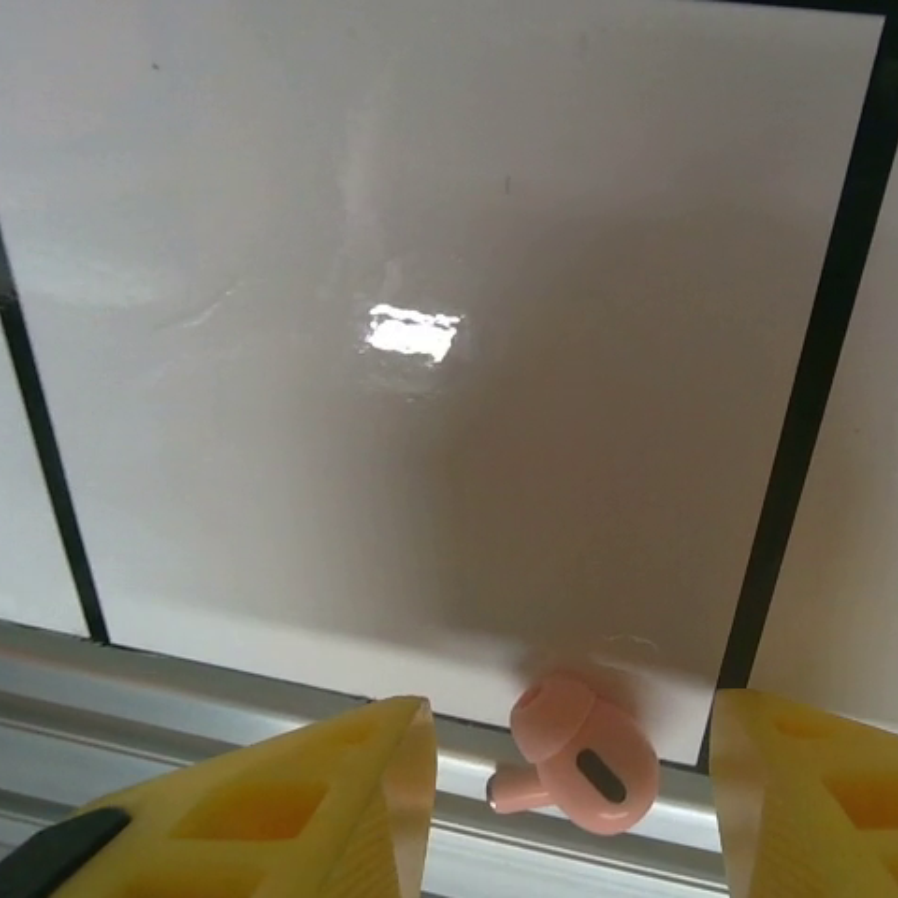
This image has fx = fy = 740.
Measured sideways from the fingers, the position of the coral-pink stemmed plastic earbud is 3 mm right.
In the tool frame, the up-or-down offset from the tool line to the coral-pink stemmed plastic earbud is 8 mm down.
